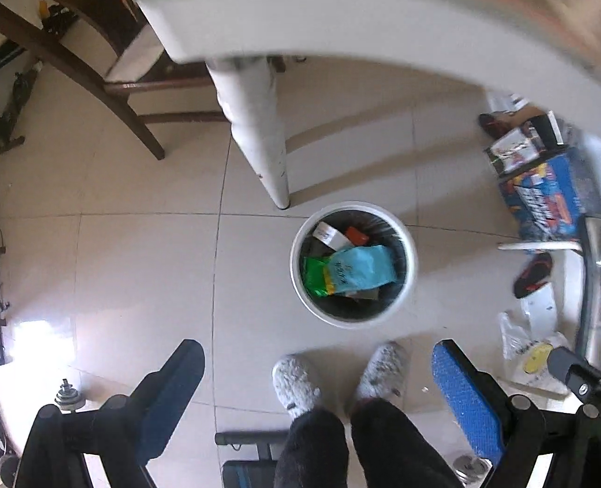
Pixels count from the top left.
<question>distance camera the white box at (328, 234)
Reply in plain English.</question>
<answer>56.6 centimeters from the camera.</answer>
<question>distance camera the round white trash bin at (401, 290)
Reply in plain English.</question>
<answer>55.4 centimeters from the camera.</answer>
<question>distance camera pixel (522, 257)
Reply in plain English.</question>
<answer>80.8 centimeters from the camera.</answer>
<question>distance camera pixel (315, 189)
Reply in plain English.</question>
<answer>85.0 centimeters from the camera.</answer>
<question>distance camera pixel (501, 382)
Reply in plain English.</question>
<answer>73.4 centimeters from the camera.</answer>
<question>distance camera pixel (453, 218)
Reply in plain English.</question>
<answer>83.0 centimeters from the camera.</answer>
